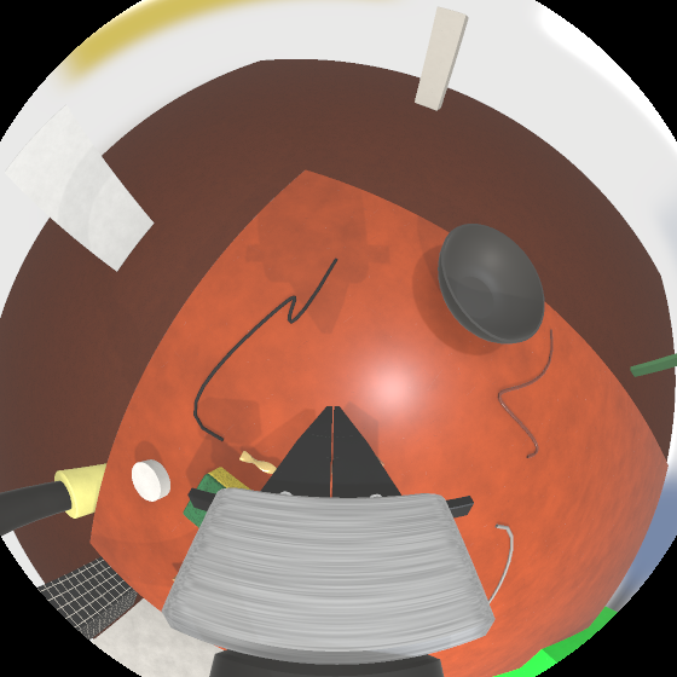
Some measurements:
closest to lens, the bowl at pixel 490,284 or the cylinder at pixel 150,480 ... cylinder
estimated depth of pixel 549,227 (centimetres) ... 120.4
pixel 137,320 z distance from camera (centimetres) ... 94.0
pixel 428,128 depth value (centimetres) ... 143.7
